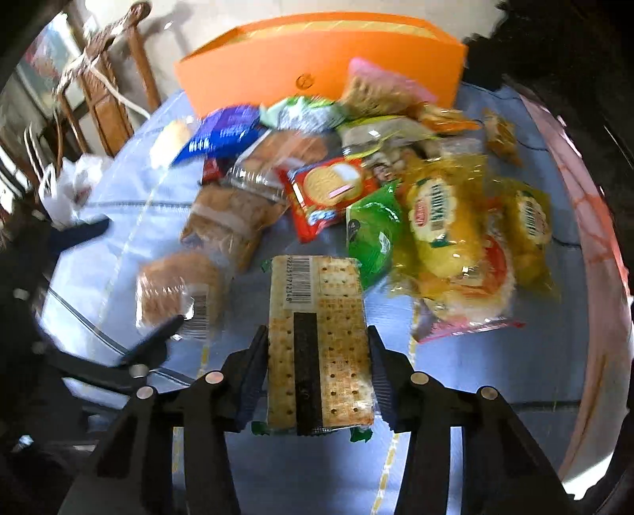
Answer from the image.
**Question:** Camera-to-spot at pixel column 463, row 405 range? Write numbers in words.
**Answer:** Six centimetres.

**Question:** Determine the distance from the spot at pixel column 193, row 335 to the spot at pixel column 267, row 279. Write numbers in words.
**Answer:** Seven centimetres.

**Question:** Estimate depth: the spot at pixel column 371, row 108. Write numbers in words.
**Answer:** Twenty centimetres.

